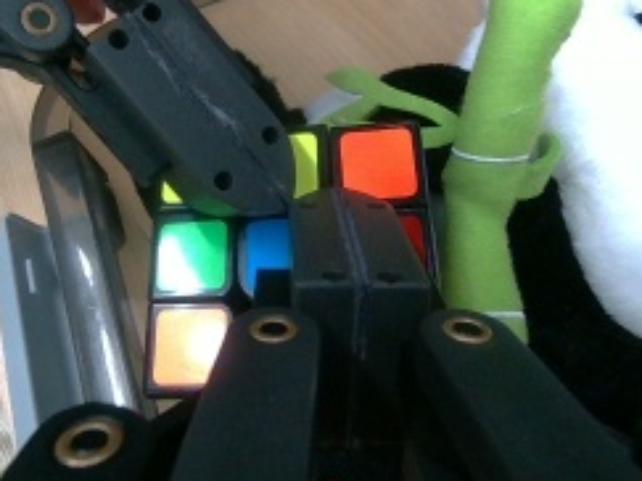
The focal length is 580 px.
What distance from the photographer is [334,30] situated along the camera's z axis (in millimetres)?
319

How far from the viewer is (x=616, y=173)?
0.143 meters

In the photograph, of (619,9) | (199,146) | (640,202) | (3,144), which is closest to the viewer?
(199,146)

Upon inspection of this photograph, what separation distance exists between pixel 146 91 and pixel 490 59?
0.065 m

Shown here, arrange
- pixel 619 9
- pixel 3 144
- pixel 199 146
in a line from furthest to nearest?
pixel 3 144, pixel 619 9, pixel 199 146

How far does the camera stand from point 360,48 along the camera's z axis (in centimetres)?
31.2

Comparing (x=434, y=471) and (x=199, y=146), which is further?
(x=199, y=146)

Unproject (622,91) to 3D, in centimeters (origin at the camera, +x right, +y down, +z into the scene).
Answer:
(7.4, -3.7, 14.4)

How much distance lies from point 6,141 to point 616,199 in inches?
11.17

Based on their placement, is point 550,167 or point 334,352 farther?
point 550,167

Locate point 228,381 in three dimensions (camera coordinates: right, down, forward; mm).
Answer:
(-10, 15, 62)

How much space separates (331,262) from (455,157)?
0.237 ft

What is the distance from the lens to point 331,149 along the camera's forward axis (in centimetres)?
11.3

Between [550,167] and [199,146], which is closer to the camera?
[199,146]

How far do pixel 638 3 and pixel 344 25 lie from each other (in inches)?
7.06

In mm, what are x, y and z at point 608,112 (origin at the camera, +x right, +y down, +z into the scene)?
(70, -32, 144)

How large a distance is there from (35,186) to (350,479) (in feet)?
0.830

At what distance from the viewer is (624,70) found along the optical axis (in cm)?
14.6

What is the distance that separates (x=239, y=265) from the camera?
100 mm

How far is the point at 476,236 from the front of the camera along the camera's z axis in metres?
0.135

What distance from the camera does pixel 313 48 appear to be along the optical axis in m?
0.313

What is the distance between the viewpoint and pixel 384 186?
0.106 m

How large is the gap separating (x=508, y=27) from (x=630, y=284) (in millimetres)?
82
